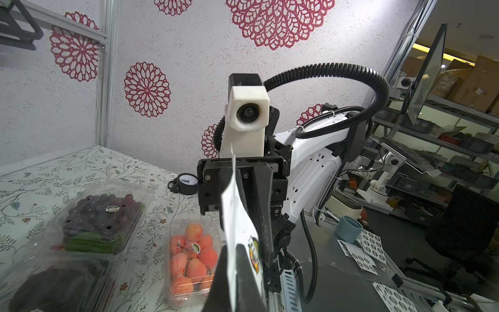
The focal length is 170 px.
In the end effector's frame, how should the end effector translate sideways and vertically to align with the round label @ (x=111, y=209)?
left: 27.8 centimetres; down: 19.0 centimetres
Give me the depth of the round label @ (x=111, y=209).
about 38.8 centimetres
